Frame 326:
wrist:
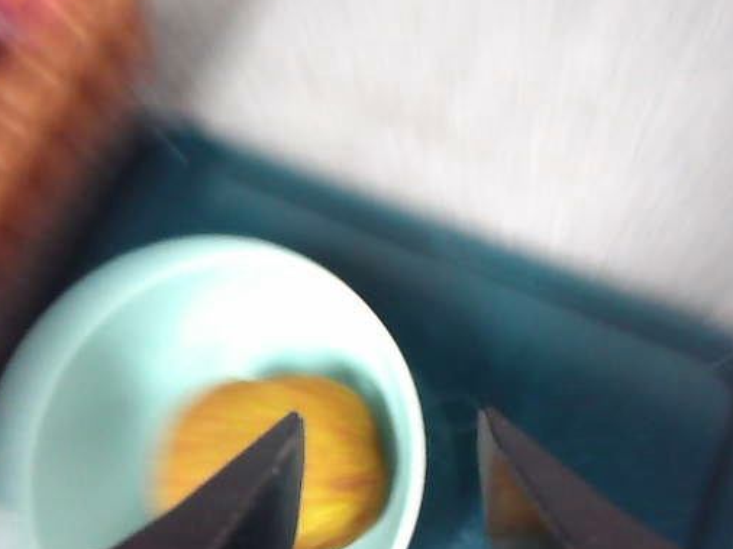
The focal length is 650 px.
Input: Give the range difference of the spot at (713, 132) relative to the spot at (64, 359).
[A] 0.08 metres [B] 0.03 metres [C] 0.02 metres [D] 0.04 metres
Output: [D]
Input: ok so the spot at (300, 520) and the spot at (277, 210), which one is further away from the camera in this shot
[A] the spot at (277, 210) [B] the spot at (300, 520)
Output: [A]
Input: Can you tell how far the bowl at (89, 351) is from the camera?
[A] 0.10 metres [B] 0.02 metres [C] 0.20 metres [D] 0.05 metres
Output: [C]
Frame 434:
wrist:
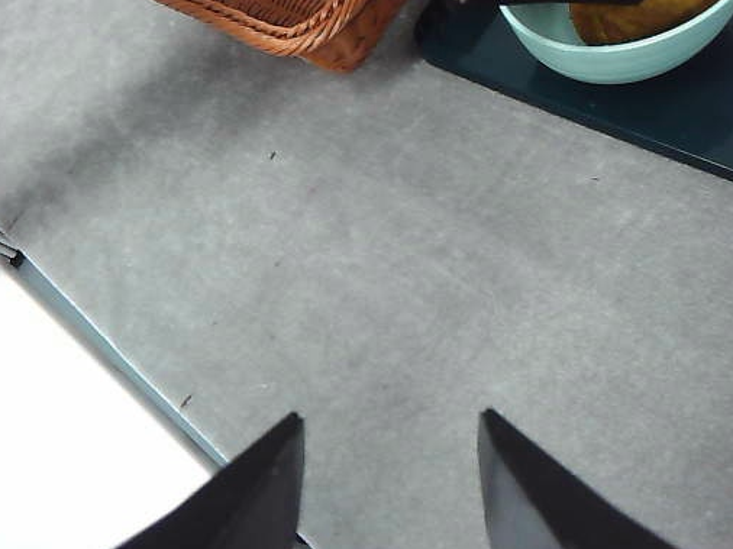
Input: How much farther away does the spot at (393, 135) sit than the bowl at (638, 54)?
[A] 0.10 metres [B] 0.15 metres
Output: [A]
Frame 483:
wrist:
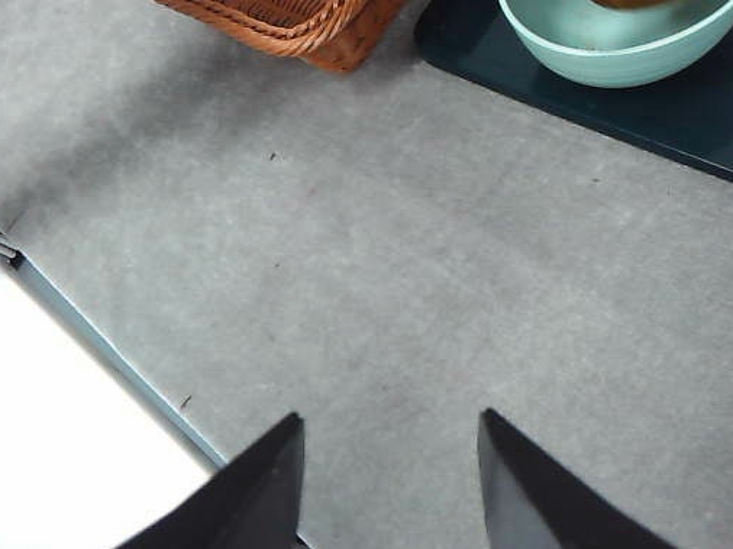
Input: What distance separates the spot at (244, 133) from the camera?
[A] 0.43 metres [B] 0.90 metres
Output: [A]
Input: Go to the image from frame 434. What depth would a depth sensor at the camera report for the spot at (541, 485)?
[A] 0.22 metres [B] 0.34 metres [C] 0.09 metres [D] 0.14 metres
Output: [C]
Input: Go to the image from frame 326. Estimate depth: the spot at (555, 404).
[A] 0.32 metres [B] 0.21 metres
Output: [B]
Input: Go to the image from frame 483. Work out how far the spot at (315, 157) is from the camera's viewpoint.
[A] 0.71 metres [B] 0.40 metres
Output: [B]
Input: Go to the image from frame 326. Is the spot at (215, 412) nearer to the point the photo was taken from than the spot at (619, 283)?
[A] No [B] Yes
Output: [B]
